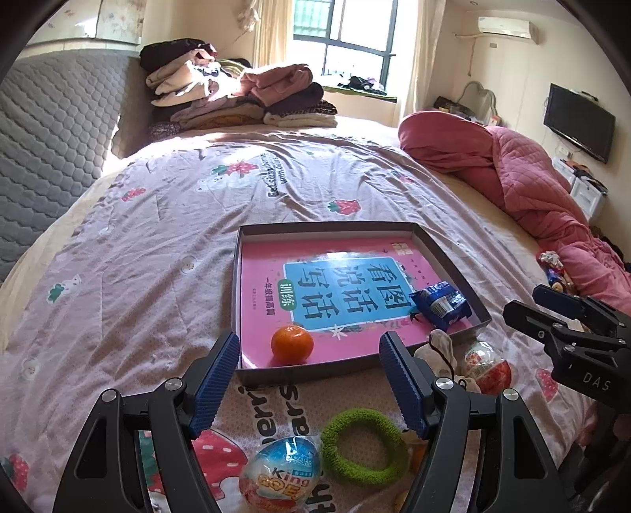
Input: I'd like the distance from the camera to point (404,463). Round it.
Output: 6 in
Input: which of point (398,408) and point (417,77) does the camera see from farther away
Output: point (417,77)
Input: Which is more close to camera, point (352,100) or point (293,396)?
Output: point (293,396)
